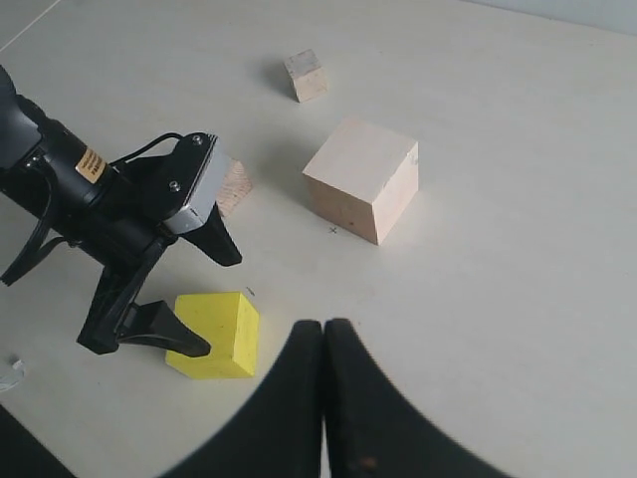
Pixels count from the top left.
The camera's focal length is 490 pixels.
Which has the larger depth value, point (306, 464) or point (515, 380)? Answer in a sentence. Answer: It's point (515, 380).
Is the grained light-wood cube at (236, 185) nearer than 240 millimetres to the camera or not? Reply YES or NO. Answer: NO.
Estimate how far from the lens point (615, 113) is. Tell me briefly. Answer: Approximately 532 millimetres.
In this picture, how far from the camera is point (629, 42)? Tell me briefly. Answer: 581 millimetres from the camera.
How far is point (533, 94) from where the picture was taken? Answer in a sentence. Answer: It's 565 millimetres away.
